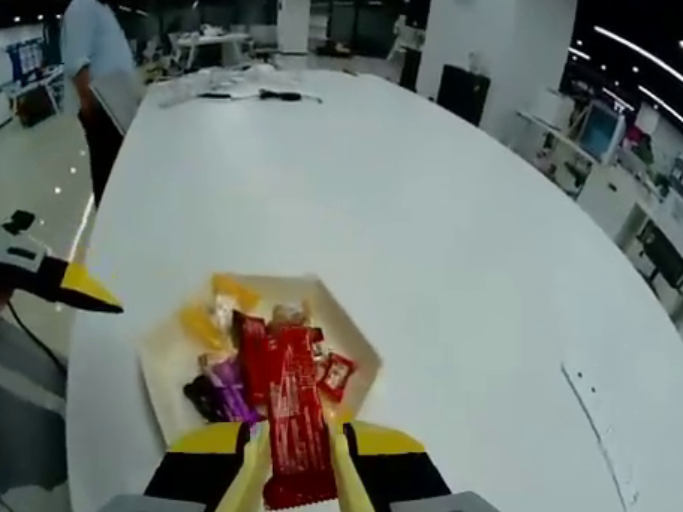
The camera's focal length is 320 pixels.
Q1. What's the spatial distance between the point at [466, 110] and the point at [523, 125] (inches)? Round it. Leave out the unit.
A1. 21

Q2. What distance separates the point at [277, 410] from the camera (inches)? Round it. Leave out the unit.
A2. 5

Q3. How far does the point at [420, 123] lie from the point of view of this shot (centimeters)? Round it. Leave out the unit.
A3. 96

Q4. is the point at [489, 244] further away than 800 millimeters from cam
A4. no

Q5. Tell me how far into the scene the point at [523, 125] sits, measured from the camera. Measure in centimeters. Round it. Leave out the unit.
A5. 222

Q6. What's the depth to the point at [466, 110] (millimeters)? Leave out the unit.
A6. 2293

